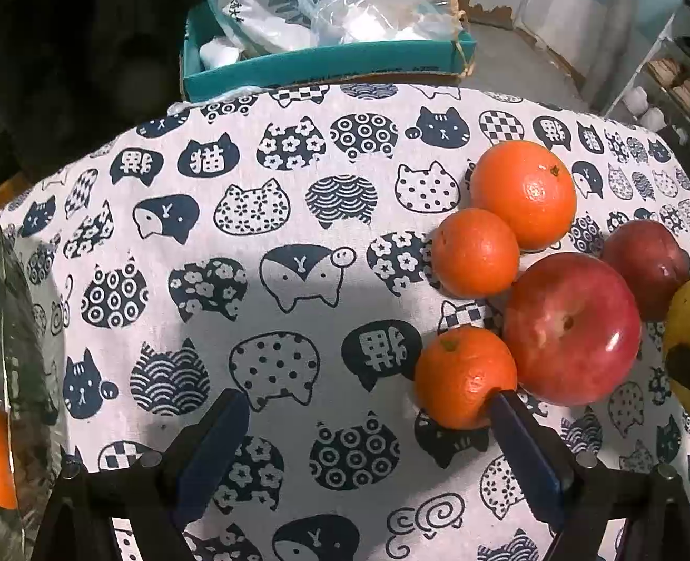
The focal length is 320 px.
(1) 69 millimetres — is point (156, 168) closer than that to the camera? Format: JSON
Solution: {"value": false}
(2) Tell me the distance from the camera to point (181, 472). (Unit: millimeters) Format: JSON
Solution: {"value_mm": 64}
(3) Tell me the distance from the viewpoint to point (259, 124). (Unit: millimeters) Format: JSON
Solution: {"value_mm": 184}
(4) how far away is point (277, 335) from the camera in this shot
(Unit: millimeters) Format: JSON
Solution: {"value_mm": 147}
(5) Find the depth of point (327, 505). (Unit: millimeters) Format: JSON
Solution: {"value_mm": 118}
(6) Determine whether point (605, 504) is positioned at a distance of less than 24 millimetres from the camera. Format: JSON
Solution: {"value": false}
(7) What distance is point (472, 445) from the camera at? (Unit: millimeters) Format: JSON
Solution: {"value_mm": 135}
